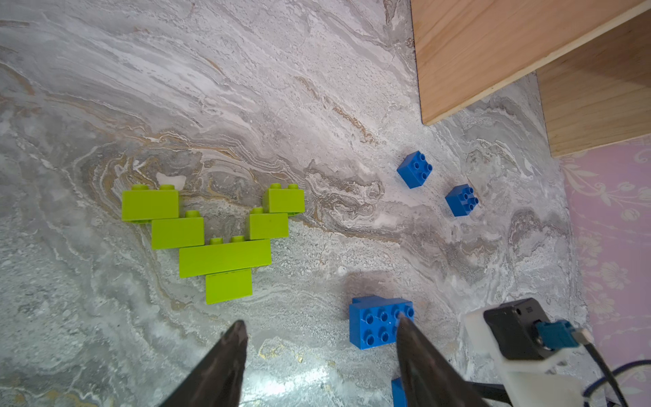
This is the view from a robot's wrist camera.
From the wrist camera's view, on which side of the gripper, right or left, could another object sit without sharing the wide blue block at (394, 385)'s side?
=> left
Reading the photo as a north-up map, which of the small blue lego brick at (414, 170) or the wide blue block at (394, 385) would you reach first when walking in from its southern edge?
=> the wide blue block
